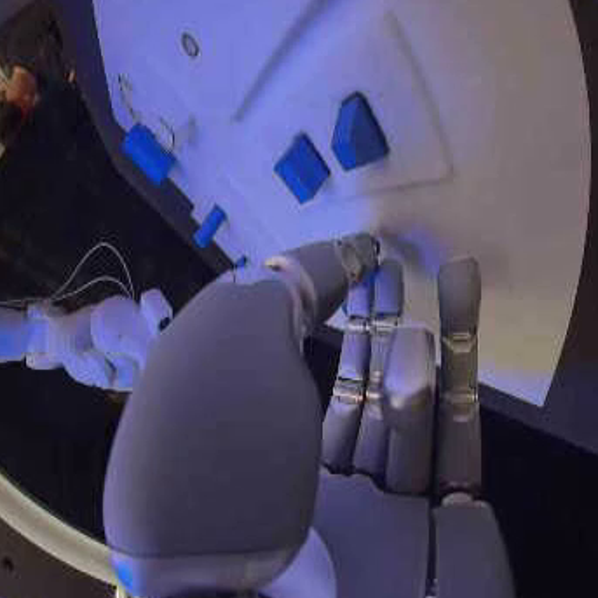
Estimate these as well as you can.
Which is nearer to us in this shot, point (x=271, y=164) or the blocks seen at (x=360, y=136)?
blocks seen at (x=360, y=136)
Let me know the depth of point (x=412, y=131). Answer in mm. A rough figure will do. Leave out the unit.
76
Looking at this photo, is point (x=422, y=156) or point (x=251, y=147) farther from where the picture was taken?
point (x=251, y=147)
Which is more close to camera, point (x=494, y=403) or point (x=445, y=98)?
point (x=445, y=98)
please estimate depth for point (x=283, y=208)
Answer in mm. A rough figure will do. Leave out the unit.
180
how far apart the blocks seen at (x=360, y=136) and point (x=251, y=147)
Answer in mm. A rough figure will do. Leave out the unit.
94
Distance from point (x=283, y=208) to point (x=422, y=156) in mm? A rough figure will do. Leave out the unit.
117
